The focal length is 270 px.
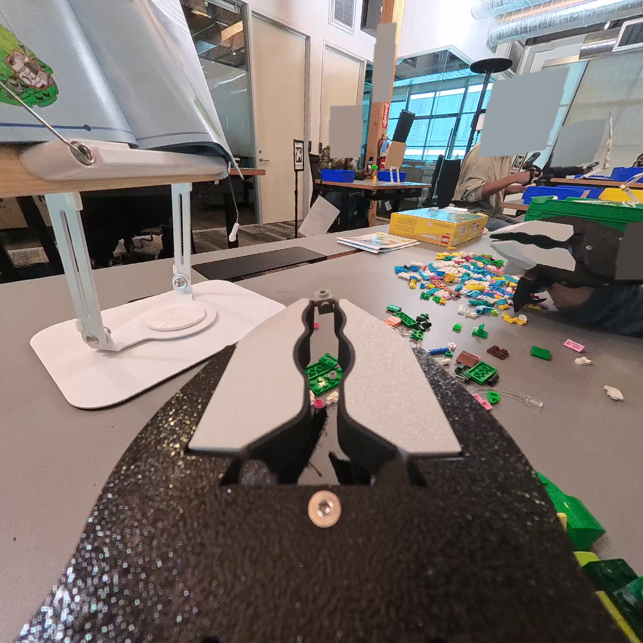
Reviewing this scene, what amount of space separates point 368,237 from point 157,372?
626 millimetres

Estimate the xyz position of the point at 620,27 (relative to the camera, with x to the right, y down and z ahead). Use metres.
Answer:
(4.542, -4.461, 4.095)

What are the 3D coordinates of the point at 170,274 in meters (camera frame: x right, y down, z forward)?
(-0.248, -0.077, 0.442)

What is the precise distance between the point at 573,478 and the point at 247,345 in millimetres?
227

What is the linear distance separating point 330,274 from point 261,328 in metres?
0.397

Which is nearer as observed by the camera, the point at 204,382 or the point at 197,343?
the point at 204,382

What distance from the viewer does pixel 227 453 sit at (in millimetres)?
62

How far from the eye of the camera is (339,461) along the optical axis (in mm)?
177

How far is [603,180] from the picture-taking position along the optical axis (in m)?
2.228

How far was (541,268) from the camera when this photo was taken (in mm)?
322

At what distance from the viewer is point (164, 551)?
0.144 feet

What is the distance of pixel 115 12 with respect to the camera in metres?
0.192

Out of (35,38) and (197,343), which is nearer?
(35,38)

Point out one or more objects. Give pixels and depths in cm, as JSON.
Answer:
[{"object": "small grey brick", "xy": [324, 302], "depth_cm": 13.5}, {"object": "tabletop", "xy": [104, 452], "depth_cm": 17.3}]

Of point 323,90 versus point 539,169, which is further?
point 323,90

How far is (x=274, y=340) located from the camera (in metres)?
0.098

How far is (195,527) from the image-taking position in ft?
0.154

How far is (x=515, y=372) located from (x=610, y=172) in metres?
3.960
